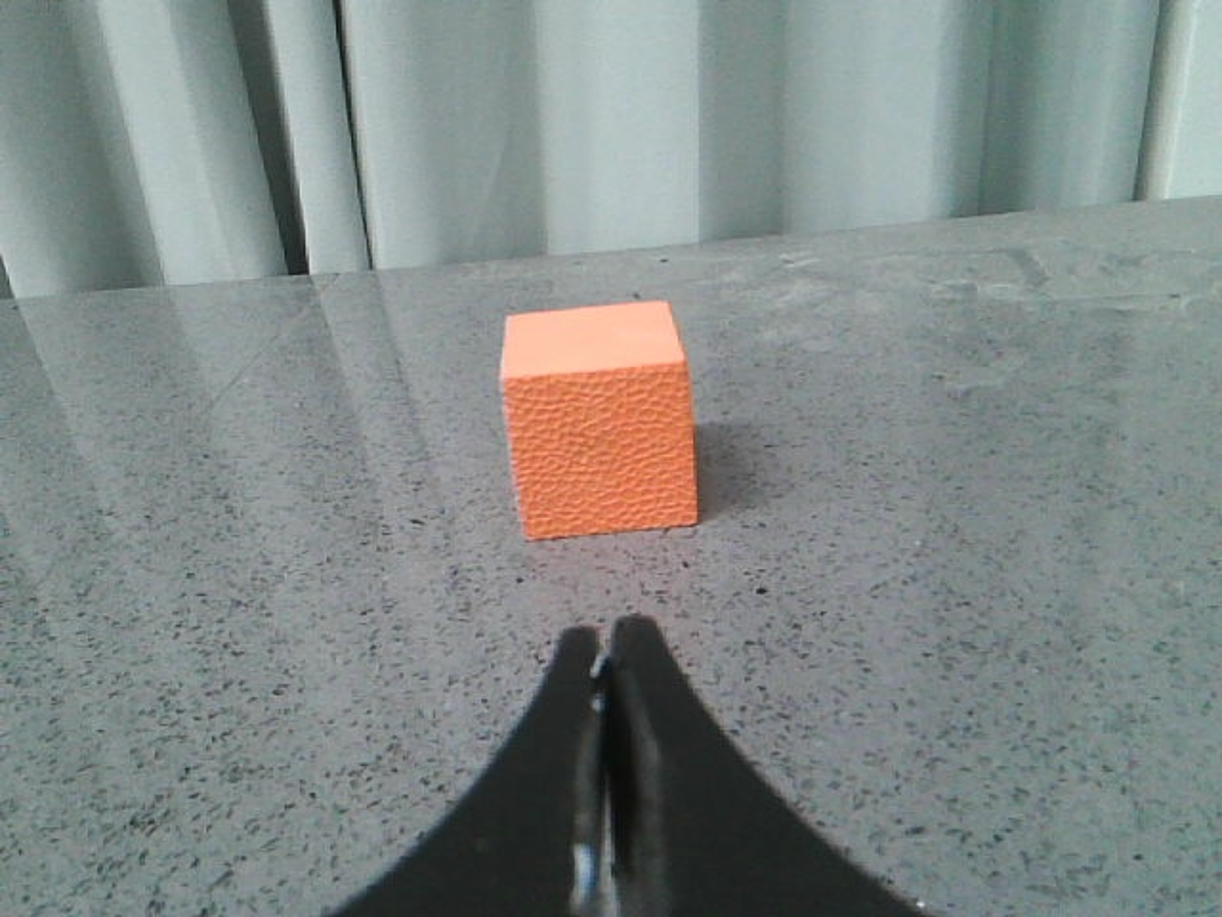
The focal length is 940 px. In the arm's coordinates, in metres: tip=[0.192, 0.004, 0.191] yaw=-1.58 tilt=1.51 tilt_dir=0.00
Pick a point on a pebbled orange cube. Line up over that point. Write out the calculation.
Pebbled orange cube: pixel (594, 421)
Where the gripper would land: below the image
Gap right in the image ≈ -0.012 m
Gap up in the image ≈ 0.179 m
Image right, in the arm's axes = (cos(yaw), sin(yaw)) = (cos(-1.58), sin(-1.58)) = (-0.009, -1.000)
Image up, in the arm's axes = (-sin(yaw), cos(yaw)) = (1.000, -0.009)
Move = gap right · image right + gap up · image up = -0.012 · (-0.009, -1.000) + 0.179 · (1.000, -0.009) = (0.179, 0.010) m
Target = tip + move = (0.192, 0.004) + (0.179, 0.010) = (0.371, 0.014) m
Distance to move = √(0.179² + 0.010²) = 0.179 m
Lined up before moving (within 0.02 m)? 0.179 ≥ 0.02, so no
